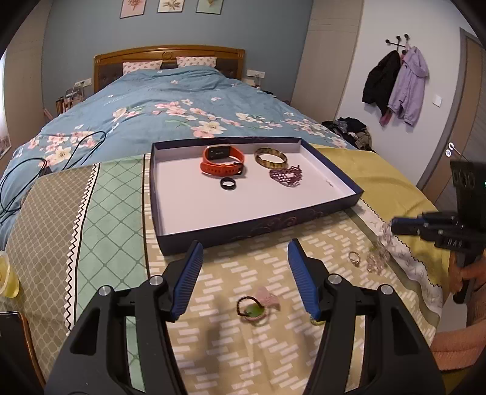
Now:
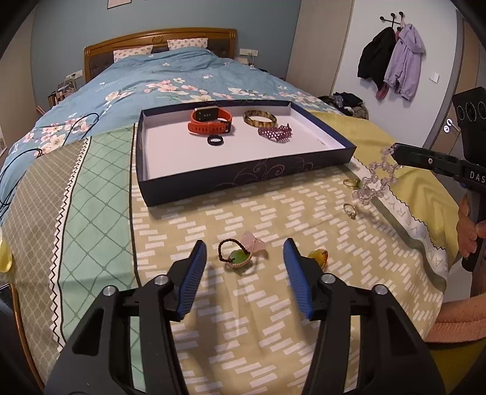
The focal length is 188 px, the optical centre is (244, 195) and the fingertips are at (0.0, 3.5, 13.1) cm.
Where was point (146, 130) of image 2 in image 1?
[157, 165]
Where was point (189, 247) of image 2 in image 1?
[207, 300]
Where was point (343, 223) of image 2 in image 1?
[348, 271]
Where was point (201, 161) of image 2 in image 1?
[215, 208]
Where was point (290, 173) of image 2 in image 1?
[300, 222]
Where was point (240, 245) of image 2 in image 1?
[255, 300]
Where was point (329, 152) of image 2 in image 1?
[339, 200]
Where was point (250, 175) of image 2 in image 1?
[264, 228]
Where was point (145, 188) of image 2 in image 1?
[163, 241]
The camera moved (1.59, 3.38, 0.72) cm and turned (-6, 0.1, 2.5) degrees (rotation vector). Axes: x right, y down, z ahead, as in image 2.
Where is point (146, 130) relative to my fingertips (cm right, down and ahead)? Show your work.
Match in image 1: (157, 165)
Lens distortion: too large to triangulate
Depth by eye ≈ 25.8 cm
Right of the camera ≈ -15.7 cm
Down from the camera ≈ -10.4 cm
From the fingertips = (right, down, depth) - fingertips = (-15.7, -10.4, 25.8) - (0.0, 3.5, 13.1) = (-15.7, -13.9, 12.7) cm
Would the fingertips close on that exact spot? no
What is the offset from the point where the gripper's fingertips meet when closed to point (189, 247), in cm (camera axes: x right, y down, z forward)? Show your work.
Match in image 1: (207, 300)
Lens distortion: too large to triangulate
Depth by eye ≈ 14.1 cm
Right of the camera ≈ -4.4 cm
Down from the camera ≈ 4.1 cm
From the fingertips = (right, down, depth) - fingertips = (-4.4, 4.1, 14.1) - (0.0, 3.5, 13.1) = (-4.4, 0.6, 1.0) cm
Would the fingertips close on that exact spot? maybe
